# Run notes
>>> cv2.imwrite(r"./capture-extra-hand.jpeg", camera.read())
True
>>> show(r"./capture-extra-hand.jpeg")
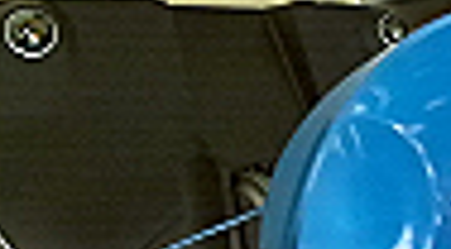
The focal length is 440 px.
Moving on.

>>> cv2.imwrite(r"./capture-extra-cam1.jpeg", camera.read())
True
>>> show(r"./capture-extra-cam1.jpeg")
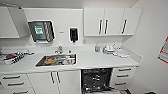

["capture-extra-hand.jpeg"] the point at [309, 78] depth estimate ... 62.3cm
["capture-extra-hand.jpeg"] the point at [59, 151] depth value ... 44.6cm
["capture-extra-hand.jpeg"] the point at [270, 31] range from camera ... 66.5cm
